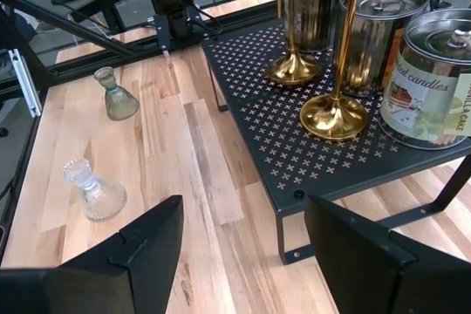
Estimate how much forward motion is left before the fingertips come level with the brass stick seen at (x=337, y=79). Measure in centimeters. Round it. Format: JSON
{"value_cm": 18}
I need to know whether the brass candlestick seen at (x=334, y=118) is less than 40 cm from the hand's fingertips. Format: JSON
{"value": true}
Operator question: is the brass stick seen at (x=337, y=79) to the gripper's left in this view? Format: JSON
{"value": false}
